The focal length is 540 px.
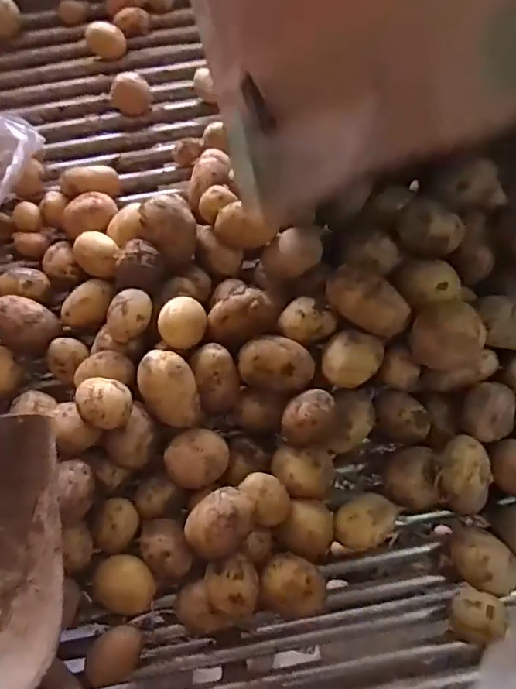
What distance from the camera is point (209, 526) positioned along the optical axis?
0.449 metres

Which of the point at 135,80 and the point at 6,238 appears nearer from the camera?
the point at 6,238

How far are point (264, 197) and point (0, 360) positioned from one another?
0.380 m

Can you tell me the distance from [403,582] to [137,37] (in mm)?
765

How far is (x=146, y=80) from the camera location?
717 millimetres

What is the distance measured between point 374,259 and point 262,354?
14.6 centimetres

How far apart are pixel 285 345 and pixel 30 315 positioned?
0.265 m

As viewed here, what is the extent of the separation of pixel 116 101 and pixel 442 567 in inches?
26.57

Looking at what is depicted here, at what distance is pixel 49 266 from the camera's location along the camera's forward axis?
0.595 metres

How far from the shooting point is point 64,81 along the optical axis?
746 mm

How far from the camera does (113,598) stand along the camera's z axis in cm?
47.8

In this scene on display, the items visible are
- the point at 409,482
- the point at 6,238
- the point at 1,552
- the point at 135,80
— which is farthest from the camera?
the point at 135,80

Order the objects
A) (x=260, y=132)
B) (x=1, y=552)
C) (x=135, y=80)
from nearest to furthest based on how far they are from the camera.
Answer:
(x=260, y=132), (x=1, y=552), (x=135, y=80)

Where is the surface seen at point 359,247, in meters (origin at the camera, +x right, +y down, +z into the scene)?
(0.097, -0.093, 0.551)

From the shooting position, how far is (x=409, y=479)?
535 mm

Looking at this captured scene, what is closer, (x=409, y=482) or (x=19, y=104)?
(x=409, y=482)

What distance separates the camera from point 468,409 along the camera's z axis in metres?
0.537

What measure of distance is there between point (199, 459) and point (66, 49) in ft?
1.974

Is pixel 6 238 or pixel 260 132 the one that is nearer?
pixel 260 132

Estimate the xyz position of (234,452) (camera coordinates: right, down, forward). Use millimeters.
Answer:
(-24, 110, 534)

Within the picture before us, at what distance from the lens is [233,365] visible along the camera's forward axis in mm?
525

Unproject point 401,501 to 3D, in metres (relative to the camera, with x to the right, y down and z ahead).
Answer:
(0.141, 0.156, 0.535)

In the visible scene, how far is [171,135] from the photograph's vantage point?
72.5 cm
